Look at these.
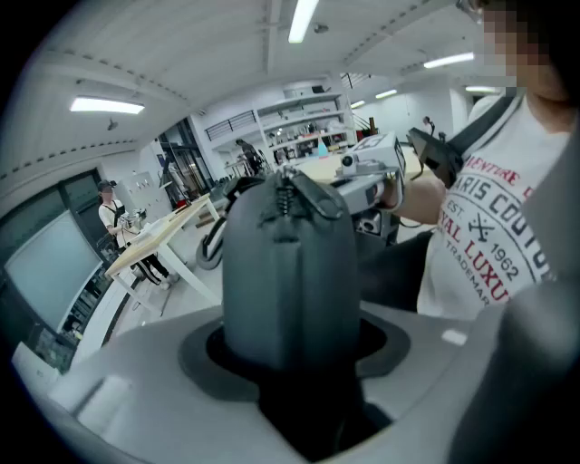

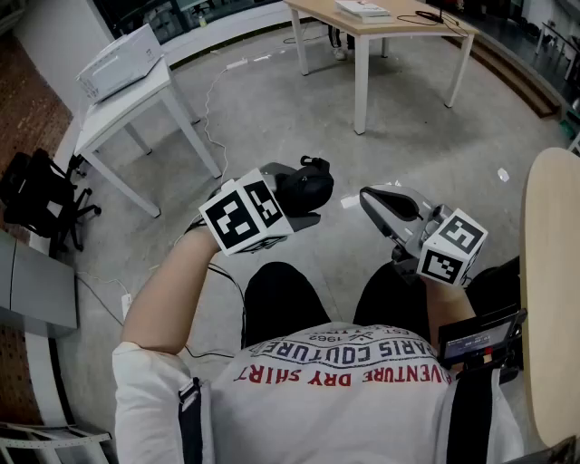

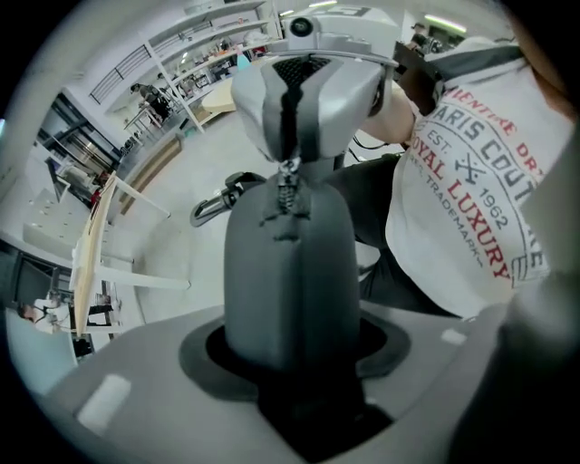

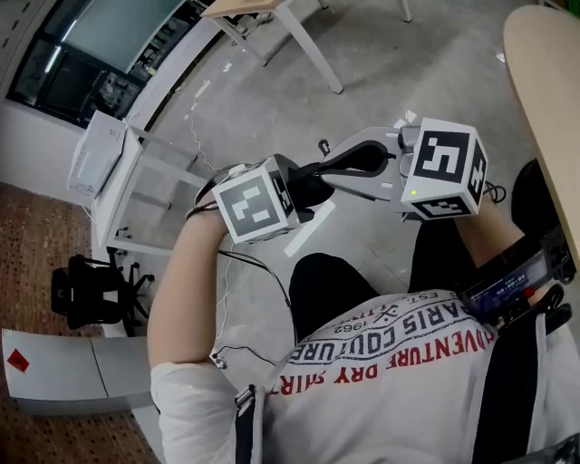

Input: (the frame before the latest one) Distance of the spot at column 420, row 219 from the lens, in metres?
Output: 0.193 m
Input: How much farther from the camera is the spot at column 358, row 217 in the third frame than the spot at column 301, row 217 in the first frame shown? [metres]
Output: 0.332 m
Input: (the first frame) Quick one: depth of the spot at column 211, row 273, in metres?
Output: 1.376 m
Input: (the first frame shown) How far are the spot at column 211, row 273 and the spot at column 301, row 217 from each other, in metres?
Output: 1.697 m
